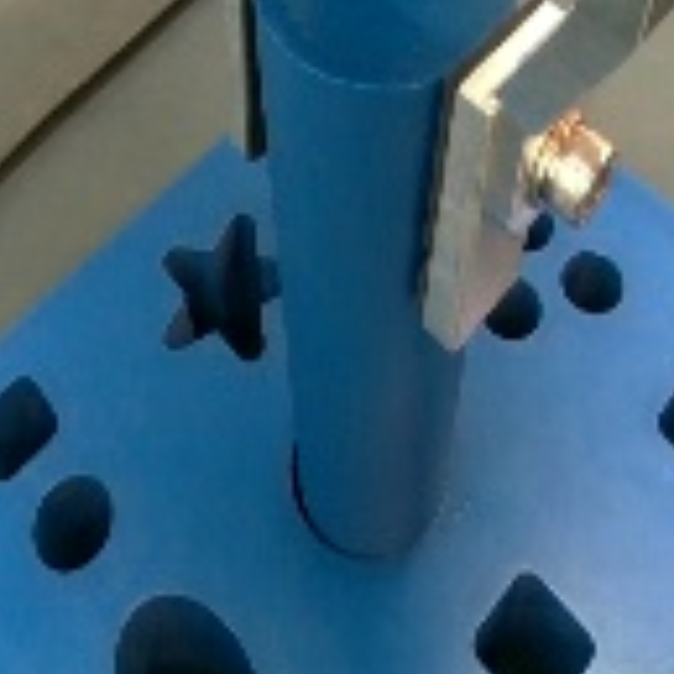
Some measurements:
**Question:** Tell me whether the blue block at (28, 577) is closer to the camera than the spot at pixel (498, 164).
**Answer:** no

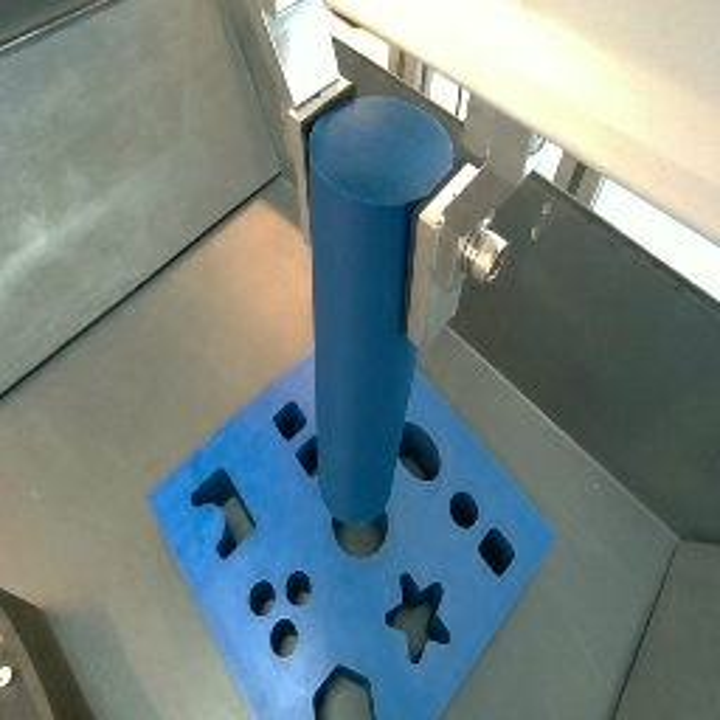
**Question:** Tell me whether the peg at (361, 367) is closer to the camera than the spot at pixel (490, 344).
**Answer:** yes

